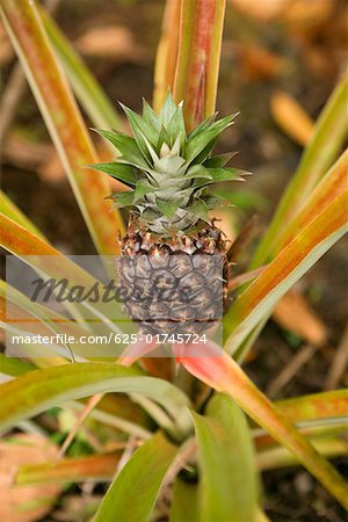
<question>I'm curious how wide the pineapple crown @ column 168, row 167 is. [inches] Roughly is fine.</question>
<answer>approximately 5 in</answer>
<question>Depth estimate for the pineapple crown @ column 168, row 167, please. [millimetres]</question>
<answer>approximately 870 mm</answer>
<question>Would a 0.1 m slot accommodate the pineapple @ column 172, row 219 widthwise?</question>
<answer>yes</answer>
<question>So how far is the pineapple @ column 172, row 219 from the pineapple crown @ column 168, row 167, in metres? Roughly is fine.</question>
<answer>approximately 0.05 m</answer>
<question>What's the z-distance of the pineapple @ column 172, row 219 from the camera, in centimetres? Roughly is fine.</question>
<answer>approximately 89 cm</answer>
